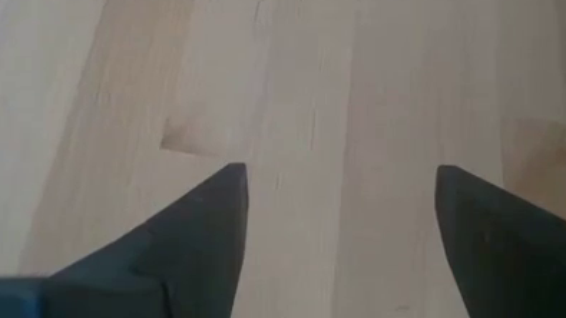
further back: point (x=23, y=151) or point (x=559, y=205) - Point (x=559, y=205).
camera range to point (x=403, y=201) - 0.247 m.
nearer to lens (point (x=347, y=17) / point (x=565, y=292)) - Point (x=565, y=292).
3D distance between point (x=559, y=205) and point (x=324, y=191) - 0.137 m.
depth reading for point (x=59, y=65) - 0.239 m.
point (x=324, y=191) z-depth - 0.242 m.
